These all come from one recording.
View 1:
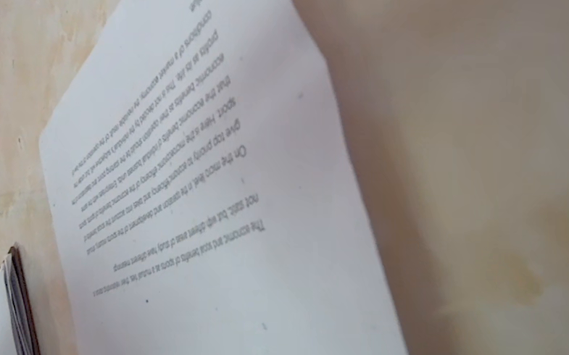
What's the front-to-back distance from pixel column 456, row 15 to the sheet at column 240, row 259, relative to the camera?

Approx. 5.0 cm.

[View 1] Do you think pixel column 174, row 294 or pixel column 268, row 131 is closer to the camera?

Pixel column 268, row 131.

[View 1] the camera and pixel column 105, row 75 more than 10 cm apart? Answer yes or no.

Yes.

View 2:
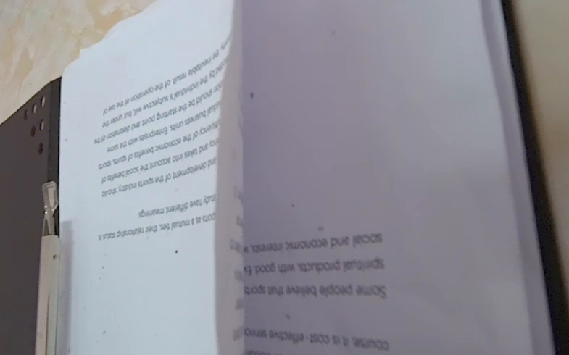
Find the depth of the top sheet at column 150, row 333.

Approx. 19.4 cm.

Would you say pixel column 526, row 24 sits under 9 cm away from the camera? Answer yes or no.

No.

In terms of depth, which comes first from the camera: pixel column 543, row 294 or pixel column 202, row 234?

Pixel column 543, row 294.

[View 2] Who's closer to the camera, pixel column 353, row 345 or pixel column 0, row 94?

Pixel column 353, row 345.

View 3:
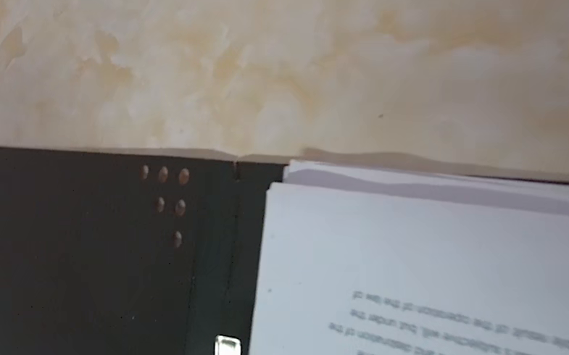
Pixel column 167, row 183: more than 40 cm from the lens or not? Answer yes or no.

No.

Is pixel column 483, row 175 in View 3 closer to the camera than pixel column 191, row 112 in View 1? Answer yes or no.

No.

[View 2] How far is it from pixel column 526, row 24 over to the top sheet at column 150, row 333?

Approx. 16.2 cm.

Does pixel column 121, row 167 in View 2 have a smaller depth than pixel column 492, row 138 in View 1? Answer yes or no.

No.

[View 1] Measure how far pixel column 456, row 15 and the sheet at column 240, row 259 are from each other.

Approx. 8.4 cm.

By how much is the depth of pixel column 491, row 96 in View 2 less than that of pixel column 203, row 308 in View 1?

3.8 cm.

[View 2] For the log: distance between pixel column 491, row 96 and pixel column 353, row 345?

Approx. 7.0 cm.

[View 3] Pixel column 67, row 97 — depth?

Approx. 30.3 cm.

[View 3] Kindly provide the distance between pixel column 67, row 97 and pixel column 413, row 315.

Approx. 24.3 cm.

